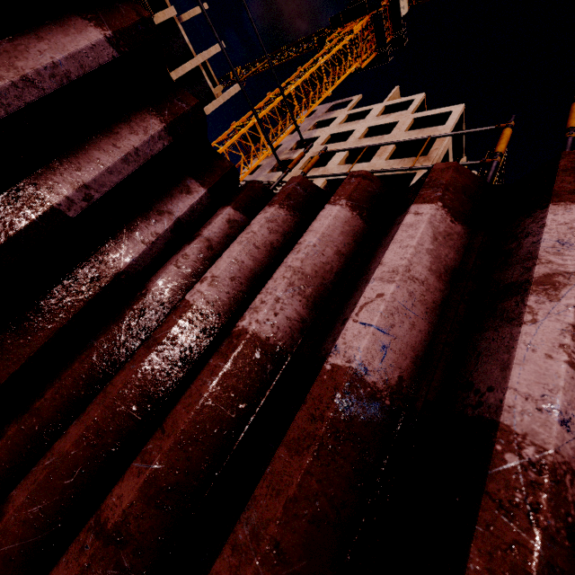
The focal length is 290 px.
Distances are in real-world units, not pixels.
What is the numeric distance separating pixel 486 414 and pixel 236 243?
1.50 metres

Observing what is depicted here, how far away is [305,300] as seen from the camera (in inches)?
54.4

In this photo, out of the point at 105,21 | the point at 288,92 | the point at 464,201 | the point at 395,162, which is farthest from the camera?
the point at 288,92

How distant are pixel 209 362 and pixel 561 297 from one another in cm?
124

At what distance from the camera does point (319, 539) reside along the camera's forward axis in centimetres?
77

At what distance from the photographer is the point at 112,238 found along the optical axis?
195 cm

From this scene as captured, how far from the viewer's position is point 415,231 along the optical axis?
4.14ft

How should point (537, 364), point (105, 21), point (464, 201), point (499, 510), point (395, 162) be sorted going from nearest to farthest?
point (499, 510), point (537, 364), point (464, 201), point (105, 21), point (395, 162)

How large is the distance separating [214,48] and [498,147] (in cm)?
3892

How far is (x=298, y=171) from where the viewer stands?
2555 cm

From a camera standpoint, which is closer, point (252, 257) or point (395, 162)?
point (252, 257)

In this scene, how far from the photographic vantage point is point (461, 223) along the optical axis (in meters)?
1.32

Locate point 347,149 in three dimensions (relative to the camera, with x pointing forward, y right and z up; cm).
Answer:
(317, 66, 152)

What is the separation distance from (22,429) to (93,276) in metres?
0.89

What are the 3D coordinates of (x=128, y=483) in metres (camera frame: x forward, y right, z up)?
(1.02, -0.56, -0.69)

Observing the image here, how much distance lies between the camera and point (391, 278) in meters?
1.15

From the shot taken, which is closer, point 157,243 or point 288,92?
point 157,243

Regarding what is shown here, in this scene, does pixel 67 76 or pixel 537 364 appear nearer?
pixel 537 364

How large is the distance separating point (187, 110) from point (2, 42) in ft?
3.08

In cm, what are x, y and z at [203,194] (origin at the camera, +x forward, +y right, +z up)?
(226, -66, 73)

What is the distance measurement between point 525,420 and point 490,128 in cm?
255

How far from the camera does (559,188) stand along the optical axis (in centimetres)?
110

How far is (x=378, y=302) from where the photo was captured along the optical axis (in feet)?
3.59
